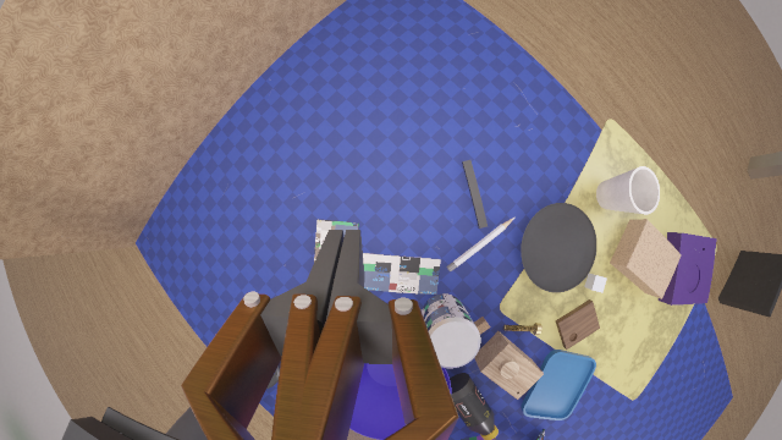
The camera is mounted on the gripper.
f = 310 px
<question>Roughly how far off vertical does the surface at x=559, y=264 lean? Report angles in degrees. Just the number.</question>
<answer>90</answer>
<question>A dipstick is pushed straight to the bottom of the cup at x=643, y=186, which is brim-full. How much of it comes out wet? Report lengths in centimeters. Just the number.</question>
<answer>9.7</answer>
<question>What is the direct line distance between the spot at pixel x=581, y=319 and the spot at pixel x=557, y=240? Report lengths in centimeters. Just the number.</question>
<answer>14.2</answer>
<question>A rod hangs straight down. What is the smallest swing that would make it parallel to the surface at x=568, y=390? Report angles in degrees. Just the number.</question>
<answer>90</answer>
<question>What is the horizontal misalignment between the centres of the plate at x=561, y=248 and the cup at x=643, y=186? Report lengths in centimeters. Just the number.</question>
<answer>13.2</answer>
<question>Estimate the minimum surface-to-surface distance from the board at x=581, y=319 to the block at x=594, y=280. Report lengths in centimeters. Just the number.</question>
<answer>1.8</answer>
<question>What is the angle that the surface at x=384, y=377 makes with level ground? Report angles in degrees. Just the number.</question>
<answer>1</answer>
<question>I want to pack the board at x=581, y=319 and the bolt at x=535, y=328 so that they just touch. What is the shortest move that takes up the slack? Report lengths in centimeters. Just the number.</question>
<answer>3.0</answer>
